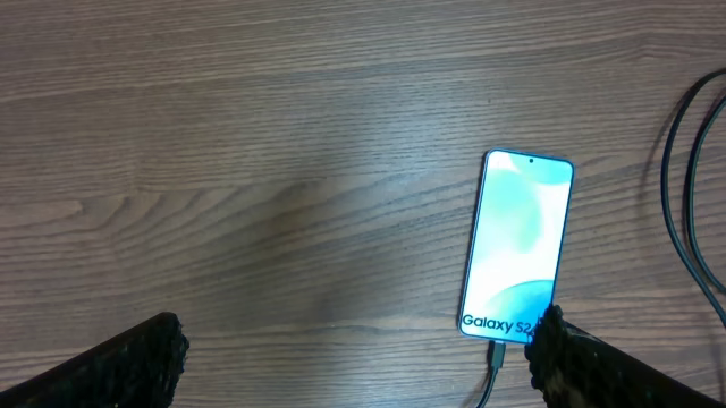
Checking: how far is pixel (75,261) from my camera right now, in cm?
30.3 centimetres
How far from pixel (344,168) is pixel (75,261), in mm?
237 millimetres
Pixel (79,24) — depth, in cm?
29.8 centimetres
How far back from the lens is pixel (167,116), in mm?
302 millimetres
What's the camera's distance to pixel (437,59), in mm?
306 millimetres
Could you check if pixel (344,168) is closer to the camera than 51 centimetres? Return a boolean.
true
